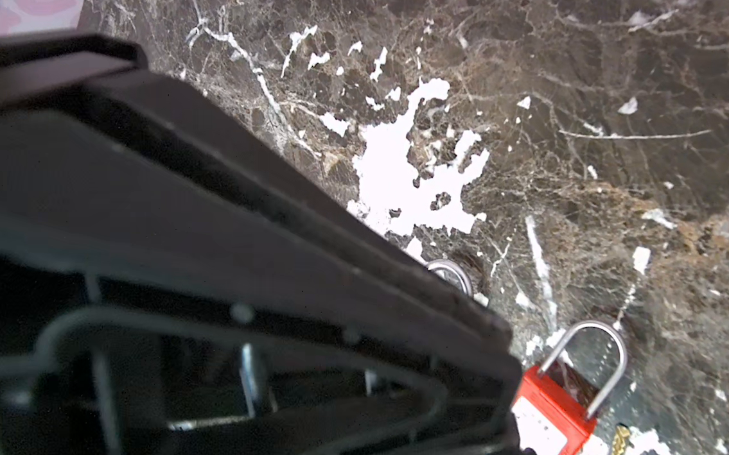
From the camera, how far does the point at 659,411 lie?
7.03 inches

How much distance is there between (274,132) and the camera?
13.68 inches

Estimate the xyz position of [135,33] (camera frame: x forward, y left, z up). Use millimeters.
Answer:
(482, 224, 183)

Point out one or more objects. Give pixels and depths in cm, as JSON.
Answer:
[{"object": "brass-coloured key", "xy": [616, 449], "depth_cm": 18.9}]

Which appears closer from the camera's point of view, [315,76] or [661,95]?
[661,95]

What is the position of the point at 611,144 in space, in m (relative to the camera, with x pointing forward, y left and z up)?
(0.194, -0.121, 0.038)

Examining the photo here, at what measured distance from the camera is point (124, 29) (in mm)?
496

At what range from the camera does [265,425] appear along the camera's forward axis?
79 millimetres

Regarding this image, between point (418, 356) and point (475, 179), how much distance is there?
7.32 inches

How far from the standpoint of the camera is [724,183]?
0.164 m

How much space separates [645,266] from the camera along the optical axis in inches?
7.23

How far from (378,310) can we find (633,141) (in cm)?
18.5

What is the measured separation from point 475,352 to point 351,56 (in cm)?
26.7

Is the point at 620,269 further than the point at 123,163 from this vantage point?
Yes

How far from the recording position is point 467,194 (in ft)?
0.797

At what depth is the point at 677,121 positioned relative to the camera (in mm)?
177

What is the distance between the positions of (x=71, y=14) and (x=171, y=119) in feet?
2.215

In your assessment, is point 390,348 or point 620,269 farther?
point 620,269
